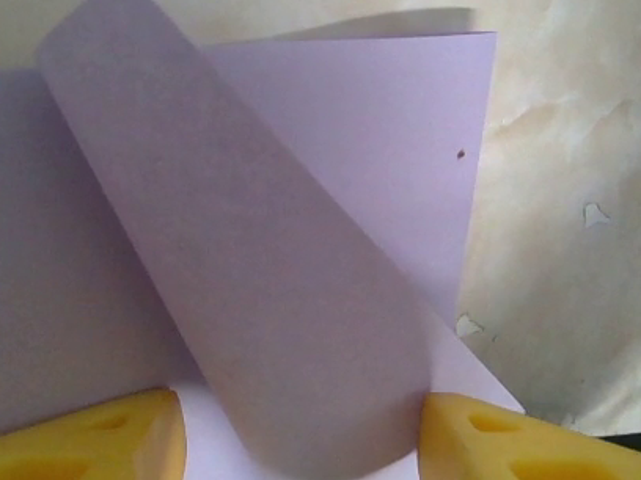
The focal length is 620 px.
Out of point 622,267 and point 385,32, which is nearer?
point 385,32

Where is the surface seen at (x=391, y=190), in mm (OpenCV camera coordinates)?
(12, -9, 108)

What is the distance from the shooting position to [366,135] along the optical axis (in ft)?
0.33

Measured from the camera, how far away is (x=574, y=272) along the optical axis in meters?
0.17

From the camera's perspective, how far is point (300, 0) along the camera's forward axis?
83 millimetres

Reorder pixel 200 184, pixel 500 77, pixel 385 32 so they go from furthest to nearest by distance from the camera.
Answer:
pixel 500 77 > pixel 385 32 > pixel 200 184

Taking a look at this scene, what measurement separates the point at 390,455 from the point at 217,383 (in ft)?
0.10

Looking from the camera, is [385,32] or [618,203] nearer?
[385,32]

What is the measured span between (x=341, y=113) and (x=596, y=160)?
0.09m

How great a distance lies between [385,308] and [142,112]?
1.68 inches

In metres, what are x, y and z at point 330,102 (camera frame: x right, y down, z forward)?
(0.002, -0.021, 0.093)

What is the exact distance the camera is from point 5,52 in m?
0.06

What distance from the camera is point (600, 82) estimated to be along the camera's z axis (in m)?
0.14

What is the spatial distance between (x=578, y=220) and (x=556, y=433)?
9.3cm

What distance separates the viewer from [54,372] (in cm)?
7.9

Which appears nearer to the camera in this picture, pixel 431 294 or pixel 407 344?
pixel 407 344

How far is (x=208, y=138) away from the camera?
0.240ft

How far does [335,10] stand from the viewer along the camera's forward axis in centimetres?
8.8

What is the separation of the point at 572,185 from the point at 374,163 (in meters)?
0.07

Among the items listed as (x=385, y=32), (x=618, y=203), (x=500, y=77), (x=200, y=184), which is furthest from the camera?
(x=618, y=203)

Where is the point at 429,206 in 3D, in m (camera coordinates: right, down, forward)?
(0.020, -0.006, 0.117)

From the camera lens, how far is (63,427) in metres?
0.08
